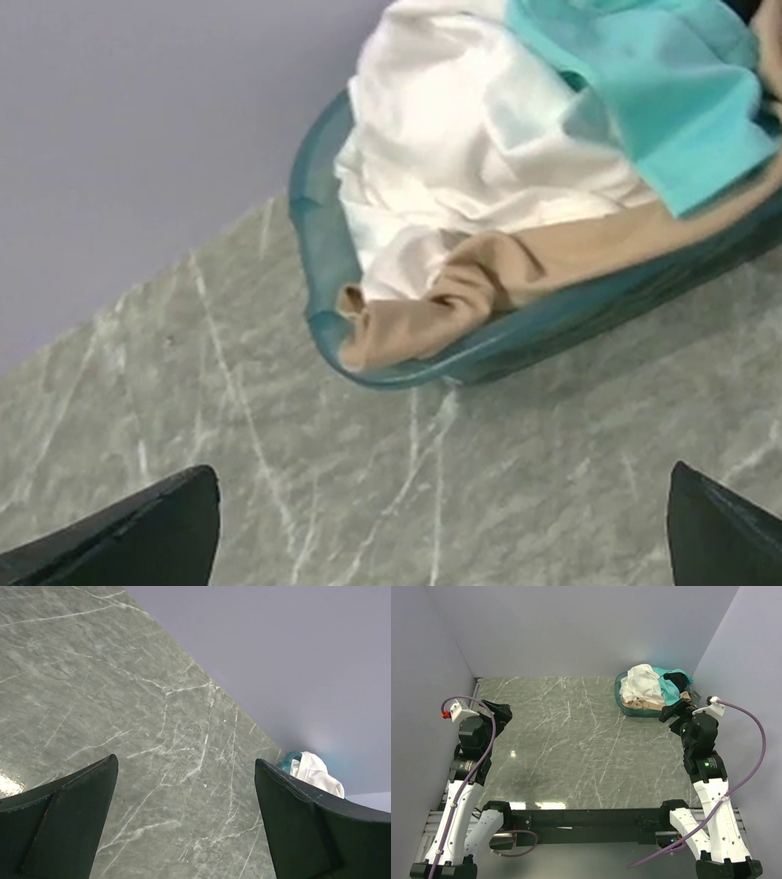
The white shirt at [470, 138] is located 32 centimeters from the end effector's fingertips.
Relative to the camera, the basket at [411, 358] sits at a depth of 41 centimeters.
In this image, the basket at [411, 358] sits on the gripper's left.
